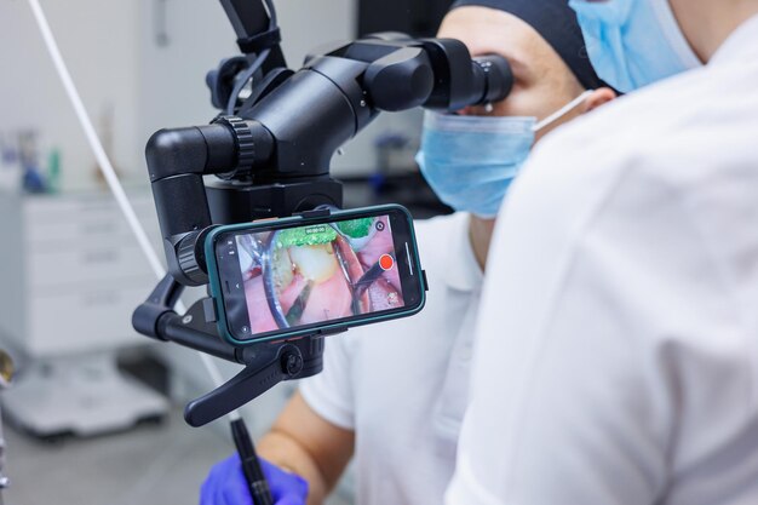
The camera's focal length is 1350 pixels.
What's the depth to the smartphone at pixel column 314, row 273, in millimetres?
Approx. 983 millimetres.
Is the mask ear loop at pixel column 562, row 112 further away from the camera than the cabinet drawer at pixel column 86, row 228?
Nope.
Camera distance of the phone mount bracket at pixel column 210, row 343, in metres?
Approx. 1.027 metres.
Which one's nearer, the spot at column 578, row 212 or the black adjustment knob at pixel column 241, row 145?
The spot at column 578, row 212.
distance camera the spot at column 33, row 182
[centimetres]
Approx. 312.1 centimetres.
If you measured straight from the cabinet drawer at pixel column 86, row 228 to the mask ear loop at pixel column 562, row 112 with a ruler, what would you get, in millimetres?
Approx. 1990 millimetres.
